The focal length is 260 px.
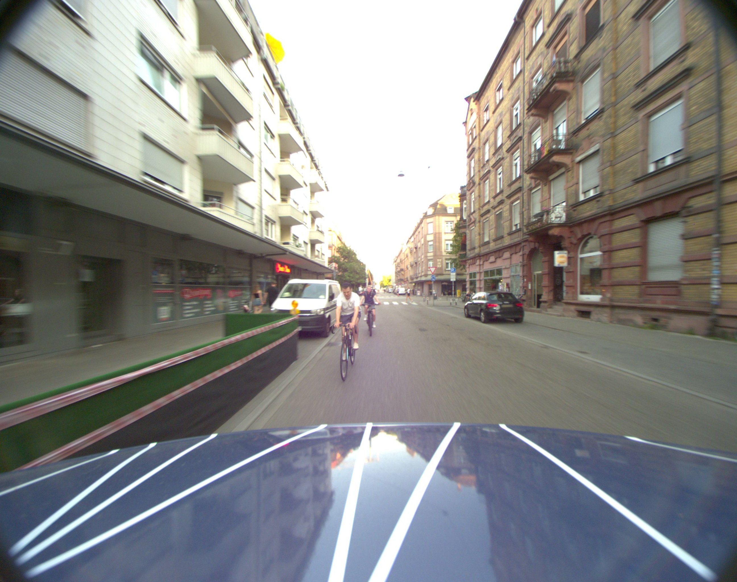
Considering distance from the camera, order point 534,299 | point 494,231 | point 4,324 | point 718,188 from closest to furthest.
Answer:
point 4,324 < point 718,188 < point 534,299 < point 494,231

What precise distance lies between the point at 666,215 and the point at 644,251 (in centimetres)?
132

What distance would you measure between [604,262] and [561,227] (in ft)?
8.28

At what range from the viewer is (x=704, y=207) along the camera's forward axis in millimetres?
7460

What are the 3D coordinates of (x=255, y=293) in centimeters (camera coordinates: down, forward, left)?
(1, 1201, 532)

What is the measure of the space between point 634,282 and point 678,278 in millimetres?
1187

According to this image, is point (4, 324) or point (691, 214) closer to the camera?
point (4, 324)

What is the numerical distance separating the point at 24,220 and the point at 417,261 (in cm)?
5755

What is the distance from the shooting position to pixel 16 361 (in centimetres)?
496

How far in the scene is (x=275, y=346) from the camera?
182 inches

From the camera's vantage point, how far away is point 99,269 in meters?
6.96

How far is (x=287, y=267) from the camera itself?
19640 mm

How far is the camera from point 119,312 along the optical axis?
7066 mm

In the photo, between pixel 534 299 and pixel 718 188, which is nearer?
pixel 718 188

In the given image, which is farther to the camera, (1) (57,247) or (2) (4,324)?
(1) (57,247)

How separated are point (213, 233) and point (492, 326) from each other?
11651mm

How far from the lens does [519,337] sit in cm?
883

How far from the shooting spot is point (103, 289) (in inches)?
274

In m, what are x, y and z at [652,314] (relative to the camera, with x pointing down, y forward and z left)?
(0.70, 8.87, -9.66)

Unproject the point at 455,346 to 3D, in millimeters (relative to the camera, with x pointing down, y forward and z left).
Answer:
(1527, 7488, -2470)

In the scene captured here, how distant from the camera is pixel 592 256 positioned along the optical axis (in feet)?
37.8

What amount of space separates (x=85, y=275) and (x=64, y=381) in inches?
165

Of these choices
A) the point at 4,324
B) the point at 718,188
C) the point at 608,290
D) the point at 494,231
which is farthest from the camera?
the point at 494,231
